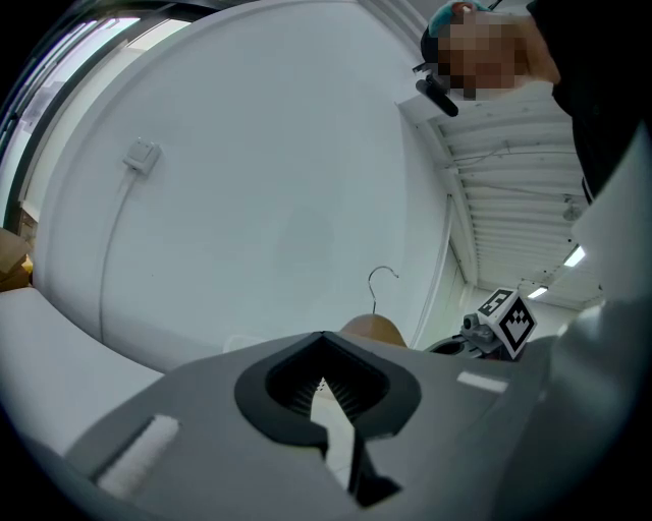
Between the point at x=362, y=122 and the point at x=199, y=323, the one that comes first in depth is the point at x=199, y=323.
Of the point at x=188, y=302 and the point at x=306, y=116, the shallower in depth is the point at x=188, y=302.
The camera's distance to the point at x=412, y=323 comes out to 113cm.
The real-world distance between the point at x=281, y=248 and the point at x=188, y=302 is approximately 32cm.
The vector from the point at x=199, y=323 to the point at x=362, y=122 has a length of 106cm.
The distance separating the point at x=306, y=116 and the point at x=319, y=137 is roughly 10cm.
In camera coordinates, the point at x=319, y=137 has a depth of 50cm.
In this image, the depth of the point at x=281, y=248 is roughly 48cm.
